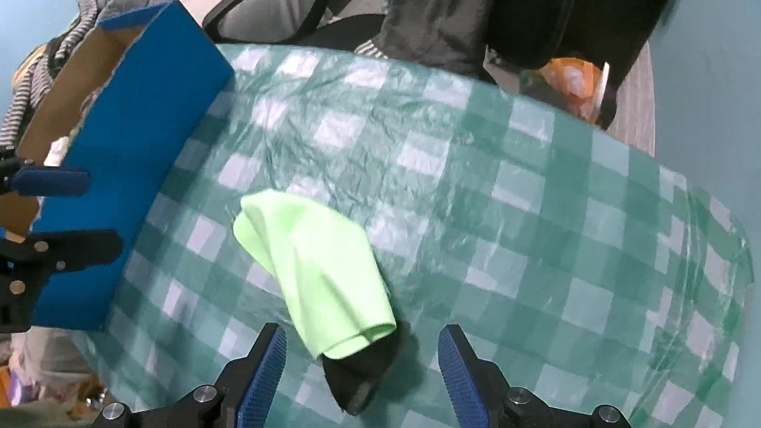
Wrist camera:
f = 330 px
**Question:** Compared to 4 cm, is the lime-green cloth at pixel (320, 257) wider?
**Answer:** yes

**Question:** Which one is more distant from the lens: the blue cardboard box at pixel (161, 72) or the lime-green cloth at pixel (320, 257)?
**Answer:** The blue cardboard box, I'd say.

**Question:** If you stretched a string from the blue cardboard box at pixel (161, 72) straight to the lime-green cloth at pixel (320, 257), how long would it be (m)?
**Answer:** Roughly 0.217 m in a straight line.

